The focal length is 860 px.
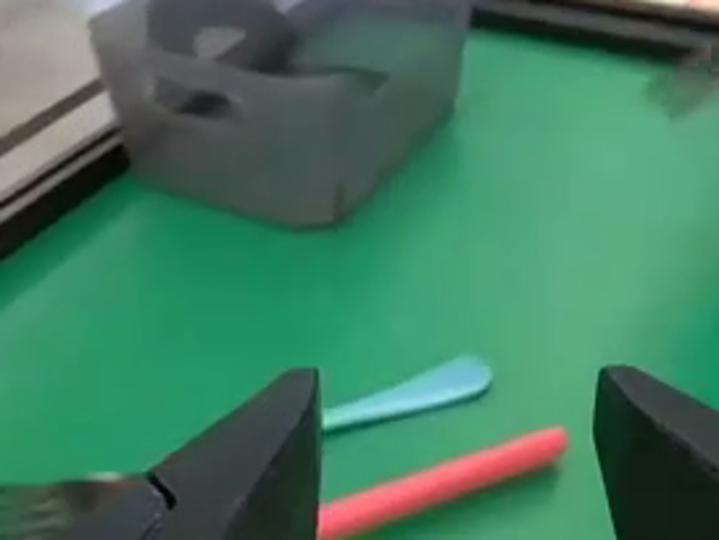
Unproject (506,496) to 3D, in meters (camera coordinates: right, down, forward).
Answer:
(0.050, 0.076, 0.286)

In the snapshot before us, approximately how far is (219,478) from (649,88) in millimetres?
516

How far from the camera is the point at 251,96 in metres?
0.374

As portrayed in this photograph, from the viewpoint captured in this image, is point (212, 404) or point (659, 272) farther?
point (659, 272)

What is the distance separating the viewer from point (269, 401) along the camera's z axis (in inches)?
3.76

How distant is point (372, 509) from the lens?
0.268m

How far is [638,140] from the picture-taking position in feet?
1.578

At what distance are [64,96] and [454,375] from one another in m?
2.308

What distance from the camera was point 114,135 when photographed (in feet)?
1.492

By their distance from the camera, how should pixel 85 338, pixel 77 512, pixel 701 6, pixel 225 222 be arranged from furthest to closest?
pixel 701 6 → pixel 225 222 → pixel 85 338 → pixel 77 512

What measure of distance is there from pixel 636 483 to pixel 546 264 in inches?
11.86

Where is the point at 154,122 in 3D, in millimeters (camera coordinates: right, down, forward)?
(-99, -71, 414)

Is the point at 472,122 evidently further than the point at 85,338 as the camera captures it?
Yes

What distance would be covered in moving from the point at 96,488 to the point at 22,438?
0.136ft

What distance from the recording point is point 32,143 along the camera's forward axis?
7.156 feet

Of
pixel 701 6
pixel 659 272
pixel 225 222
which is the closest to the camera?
pixel 659 272

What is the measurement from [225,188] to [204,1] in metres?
0.137

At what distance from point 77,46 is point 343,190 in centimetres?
251.4

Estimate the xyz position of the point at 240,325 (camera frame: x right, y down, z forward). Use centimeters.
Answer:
(-4.9, 2.3, 35.8)

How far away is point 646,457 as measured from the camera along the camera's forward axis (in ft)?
0.295

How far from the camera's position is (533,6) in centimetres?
61.1

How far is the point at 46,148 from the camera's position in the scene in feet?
7.066

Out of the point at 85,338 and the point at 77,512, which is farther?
the point at 85,338
